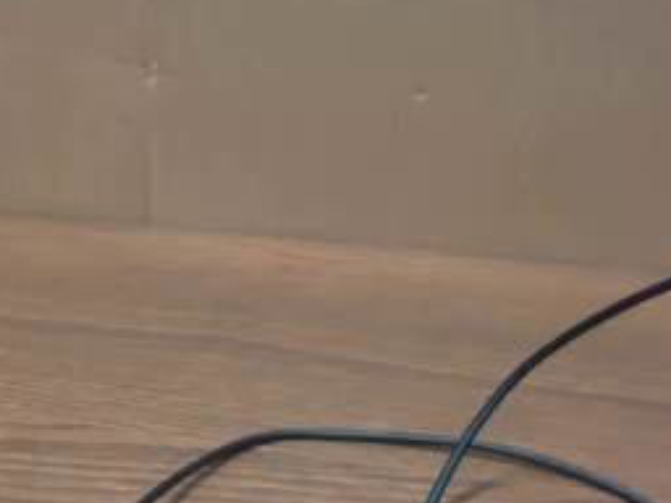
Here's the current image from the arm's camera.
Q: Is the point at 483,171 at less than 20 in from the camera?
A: no
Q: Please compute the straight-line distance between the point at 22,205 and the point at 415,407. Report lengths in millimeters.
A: 367 mm
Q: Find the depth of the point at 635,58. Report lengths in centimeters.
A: 58.2 cm
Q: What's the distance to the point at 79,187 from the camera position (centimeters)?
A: 64.1 cm
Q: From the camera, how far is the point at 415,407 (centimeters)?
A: 45.5 cm
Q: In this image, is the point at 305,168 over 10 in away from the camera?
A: yes
